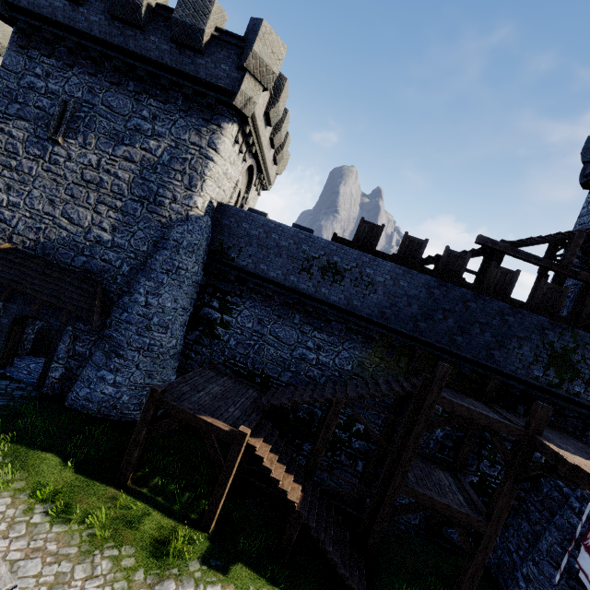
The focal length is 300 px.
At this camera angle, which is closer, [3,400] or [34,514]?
[34,514]

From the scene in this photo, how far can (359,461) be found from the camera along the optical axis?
13.1m

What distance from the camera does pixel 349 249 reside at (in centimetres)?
1291

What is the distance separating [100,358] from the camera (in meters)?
12.2

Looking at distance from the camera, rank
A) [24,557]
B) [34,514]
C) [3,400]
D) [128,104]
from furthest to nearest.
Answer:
[128,104]
[3,400]
[34,514]
[24,557]

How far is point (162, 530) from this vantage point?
8.27m

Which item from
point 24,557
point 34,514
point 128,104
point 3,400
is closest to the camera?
point 24,557

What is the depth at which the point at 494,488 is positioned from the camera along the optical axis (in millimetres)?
12250

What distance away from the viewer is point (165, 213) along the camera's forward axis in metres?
12.4

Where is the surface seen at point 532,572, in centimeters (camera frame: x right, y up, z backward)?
(762, -889, -947)

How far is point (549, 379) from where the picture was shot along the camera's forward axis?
11.6 m

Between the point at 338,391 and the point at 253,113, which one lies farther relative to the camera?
the point at 253,113

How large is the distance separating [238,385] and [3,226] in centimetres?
1198

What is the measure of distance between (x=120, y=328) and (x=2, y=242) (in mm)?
6359

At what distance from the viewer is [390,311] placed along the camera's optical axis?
12586 mm

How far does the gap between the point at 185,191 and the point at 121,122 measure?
12.7 ft

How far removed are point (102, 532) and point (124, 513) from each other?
0.62 m

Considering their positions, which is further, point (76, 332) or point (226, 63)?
point (76, 332)

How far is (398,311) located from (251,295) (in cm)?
670

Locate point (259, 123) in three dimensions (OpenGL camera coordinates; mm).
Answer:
(-1685, 8120, -14008)

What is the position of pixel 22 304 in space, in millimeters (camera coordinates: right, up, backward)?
(-11644, -414, -12609)

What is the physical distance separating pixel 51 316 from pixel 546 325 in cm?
2038

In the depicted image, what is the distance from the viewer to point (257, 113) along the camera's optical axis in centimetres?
1322
